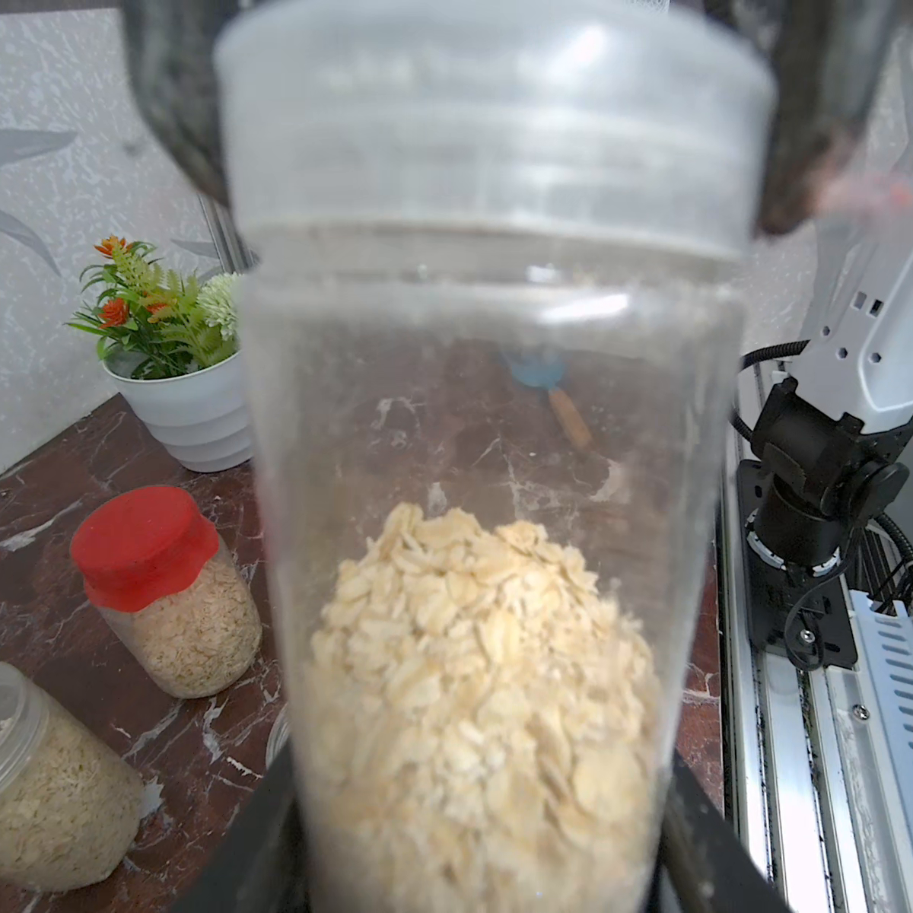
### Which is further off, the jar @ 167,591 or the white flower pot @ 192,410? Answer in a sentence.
Between the jar @ 167,591 and the white flower pot @ 192,410, the one lying at greater depth is the white flower pot.

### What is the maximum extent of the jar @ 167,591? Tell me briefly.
Physically, the jar @ 167,591 is about 13.7 centimetres in length.

